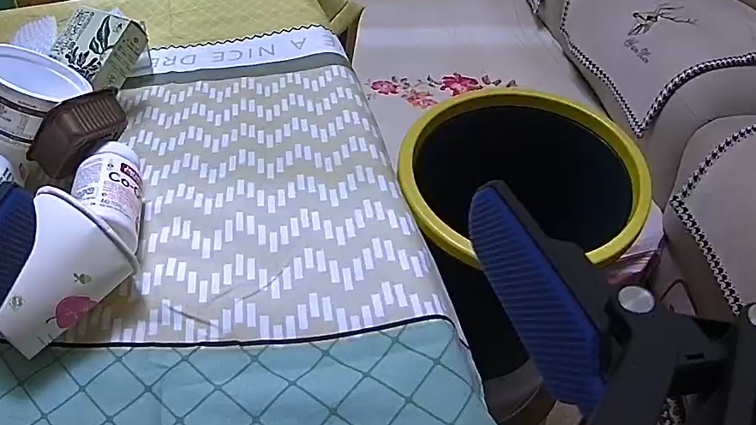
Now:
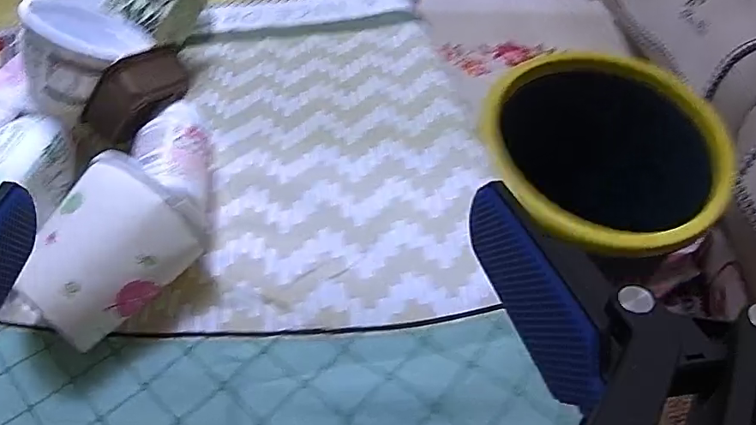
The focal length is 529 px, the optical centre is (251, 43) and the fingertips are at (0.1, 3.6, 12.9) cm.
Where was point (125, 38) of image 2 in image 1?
[68, 83]
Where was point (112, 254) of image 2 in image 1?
[53, 273]
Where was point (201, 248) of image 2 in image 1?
[131, 270]
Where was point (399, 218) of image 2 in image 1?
[309, 246]
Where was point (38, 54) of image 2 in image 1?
out of view
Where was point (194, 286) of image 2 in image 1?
[125, 303]
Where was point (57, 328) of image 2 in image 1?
[6, 338]
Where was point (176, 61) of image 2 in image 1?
[115, 102]
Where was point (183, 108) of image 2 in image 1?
[119, 146]
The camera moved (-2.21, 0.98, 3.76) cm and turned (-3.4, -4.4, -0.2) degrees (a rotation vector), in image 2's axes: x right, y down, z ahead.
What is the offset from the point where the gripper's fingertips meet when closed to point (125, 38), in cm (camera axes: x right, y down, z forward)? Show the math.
Match in image 1: (68, 83)
Lens distortion: too large to triangulate
Depth ≈ 34.0 cm
Right of the camera ≈ -8.3 cm
Down from the camera ≈ -0.3 cm
Offset = (right, down, depth) − fingertips = (-8.3, -0.3, 34.0) − (0.1, 3.6, 12.9) = (-8.4, -3.9, 21.1) cm
Would closing now pinch that exact spot? no
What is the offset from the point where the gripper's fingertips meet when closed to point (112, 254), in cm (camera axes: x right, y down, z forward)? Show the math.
Match in image 1: (53, 273)
Lens distortion: too large to triangulate
Depth ≈ 21.6 cm
Right of the camera ≈ -6.2 cm
Down from the camera ≈ 9.4 cm
Offset = (right, down, depth) − fingertips = (-6.2, 9.4, 21.6) − (0.1, 3.6, 12.9) = (-6.3, 5.8, 8.7) cm
Would closing now pinch that exact spot? no
